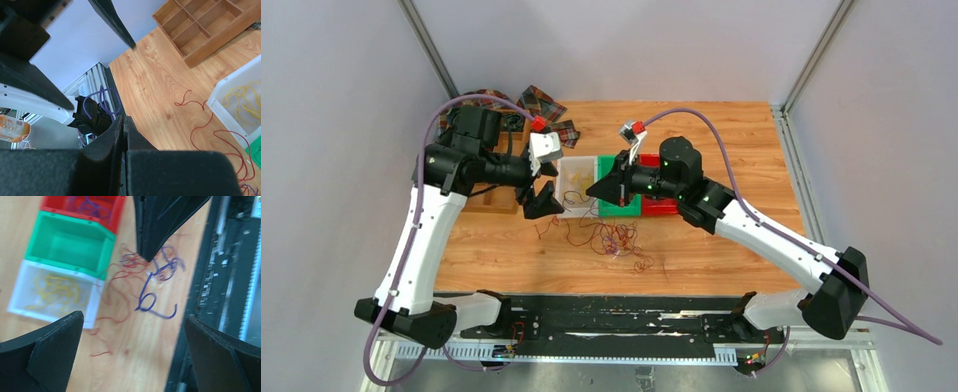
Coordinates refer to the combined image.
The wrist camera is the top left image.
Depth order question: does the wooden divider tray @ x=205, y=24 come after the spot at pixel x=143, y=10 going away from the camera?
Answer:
no
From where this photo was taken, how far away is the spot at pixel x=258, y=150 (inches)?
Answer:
The spot at pixel x=258, y=150 appears at a camera distance of 11.7 in.
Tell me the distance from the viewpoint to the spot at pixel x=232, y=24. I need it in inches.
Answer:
The estimated depth of the spot at pixel x=232, y=24 from the camera is 16.3 in.
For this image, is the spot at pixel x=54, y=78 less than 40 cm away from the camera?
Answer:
no
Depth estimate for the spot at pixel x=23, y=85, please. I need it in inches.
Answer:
The spot at pixel x=23, y=85 lies at roughly 6.1 in from the camera.
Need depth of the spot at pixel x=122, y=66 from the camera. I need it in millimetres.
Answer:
The camera is separated from the spot at pixel x=122, y=66 by 660 mm.
